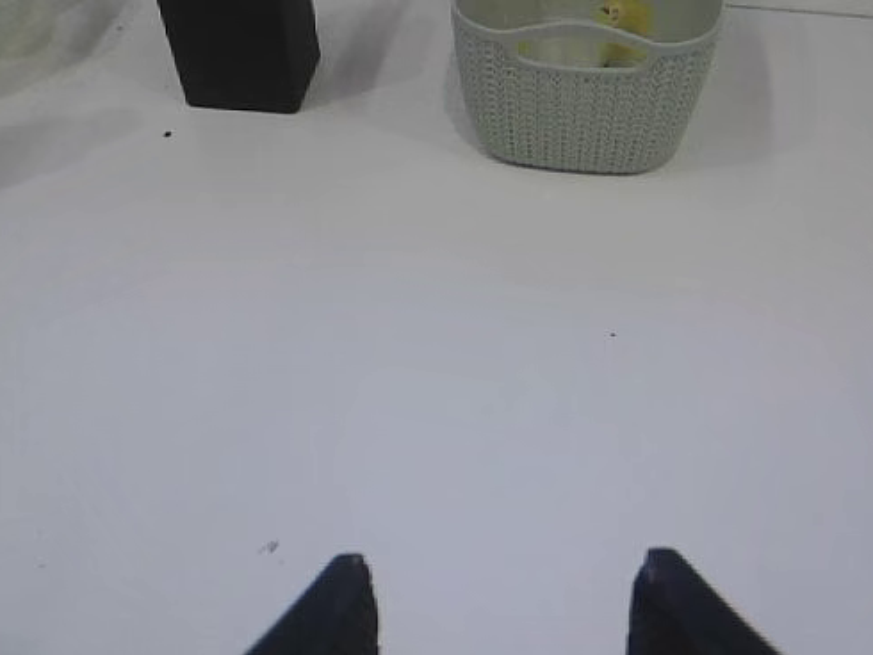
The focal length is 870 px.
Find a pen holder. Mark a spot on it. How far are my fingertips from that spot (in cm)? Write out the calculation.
Where the fingertips would meet: pixel (499, 577), depth ≈ 12.1 cm
Pen holder: pixel (241, 50), depth ≈ 53.7 cm
Forward = object depth - fingertip depth = 53.7 - 12.1 = 41.6 cm
Right of the fingertips ≈ -16.1 cm
Down from the fingertips ≈ -23.5 cm
Straight-line distance = √(forward² + right² + down²) = √(41.6² + (-16.1)² + (-23.5)²) = 50.4 cm
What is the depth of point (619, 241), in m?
0.495
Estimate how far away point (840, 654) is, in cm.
34.5
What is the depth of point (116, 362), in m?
0.432
